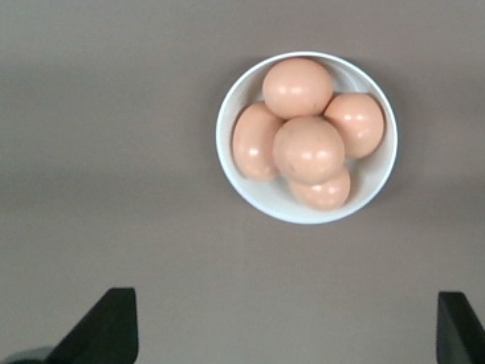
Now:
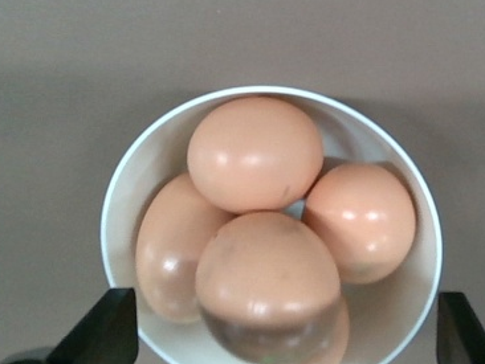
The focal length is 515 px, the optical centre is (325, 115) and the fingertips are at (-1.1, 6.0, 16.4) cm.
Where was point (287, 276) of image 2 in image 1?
[319, 138]
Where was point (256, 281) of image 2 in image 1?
[305, 143]
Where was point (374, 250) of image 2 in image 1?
[361, 137]
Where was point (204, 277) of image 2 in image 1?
[278, 147]
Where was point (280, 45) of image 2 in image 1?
[305, 29]
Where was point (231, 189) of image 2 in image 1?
[286, 105]
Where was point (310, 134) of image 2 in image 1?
[325, 77]
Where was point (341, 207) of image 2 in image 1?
[343, 113]
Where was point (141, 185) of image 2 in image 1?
[233, 110]
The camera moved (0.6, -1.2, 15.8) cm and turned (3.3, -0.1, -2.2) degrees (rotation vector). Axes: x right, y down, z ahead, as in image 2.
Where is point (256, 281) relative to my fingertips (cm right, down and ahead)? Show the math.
In image 1: (305, 143)
Lens distortion: small
With the camera's turn undone = (305, 143) rotated by (-3.3, 0.1, 2.2) degrees = (304, 172)
Disparity in y = 172 - 281 = -109 px
Pixels from centre = 172 - 115 = 57 px
Depth = (focal length · move down - pixels from centre · move ahead) / disparity = (515 · (-1.2) - 57 · 15.8) / (-109) = (-618 - 900.6) / (-109) = -1518.6 / (-109) = 13.9 cm
Right of the camera = (x - centre x) · depth / focal length = (256 - 325) · 13.9 / 515 = -1.9 cm
Down from the camera = (y - centre y) · depth / focal length = (281 - 115) · 13.9 / 515 = 4.5 cm
From the fingertips = (right, down, depth) - fingertips = (-1.9, 4.5, 13.9) - (-1.1, 6.0, 16.4) = (-0.8, -1.5, -2.5) cm
Between the fingers? maybe
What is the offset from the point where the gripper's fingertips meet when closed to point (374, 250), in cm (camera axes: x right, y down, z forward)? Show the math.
In image 1: (361, 137)
Lens distortion: small
With the camera's turn undone = (361, 137) rotated by (-3.3, 0.1, 2.2) degrees = (361, 168)
Disparity in y = 168 - 250 = -82 px
Pixels from centre = 168 - 115 = 53 px
Depth = (focal length · move down - pixels from centre · move ahead) / disparity = (515 · (-1.2) - 53 · 15.8) / (-82) = (-618 - 837.4) / (-82) = -1455.4 / (-82) = 17.7 cm
Right of the camera = (x - centre x) · depth / focal length = (374 - 325) · 17.7 / 515 = 1.7 cm
Down from the camera = (y - centre y) · depth / focal length = (250 - 115) · 17.7 / 515 = 4.6 cm
From the fingertips = (right, down, depth) - fingertips = (1.7, 4.6, 17.7) - (-1.1, 6.0, 16.4) = (2.8, -1.4, 1.3) cm
Between the fingers? no
